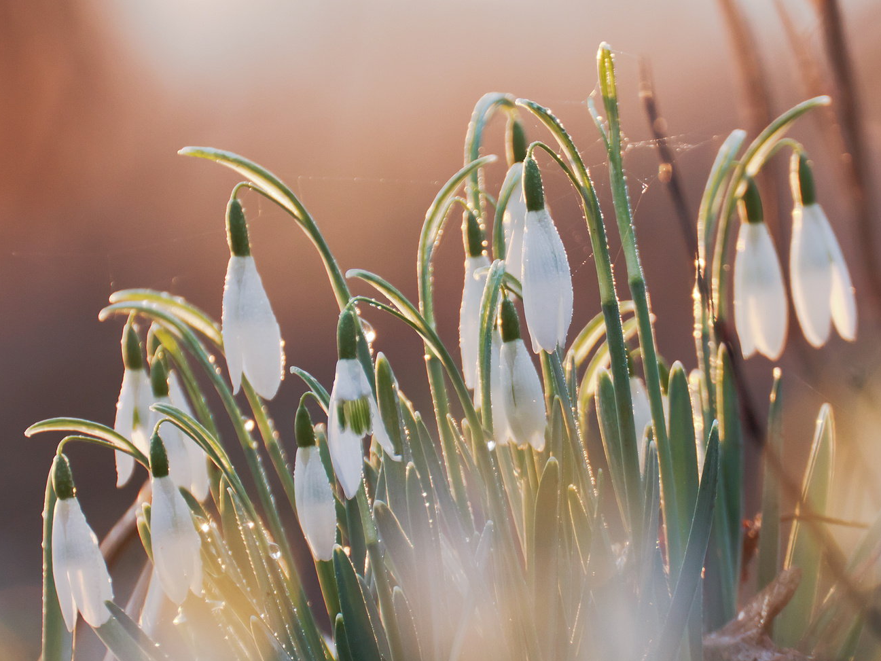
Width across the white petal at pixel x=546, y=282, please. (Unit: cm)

0.7 cm

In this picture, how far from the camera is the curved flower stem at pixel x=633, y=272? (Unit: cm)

12.1 cm

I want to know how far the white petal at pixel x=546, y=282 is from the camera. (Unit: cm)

11.2 cm

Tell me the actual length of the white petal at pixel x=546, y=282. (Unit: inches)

0.8 in

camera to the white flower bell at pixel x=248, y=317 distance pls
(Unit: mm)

119 mm

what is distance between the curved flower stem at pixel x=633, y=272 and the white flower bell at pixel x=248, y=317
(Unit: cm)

5.7 cm

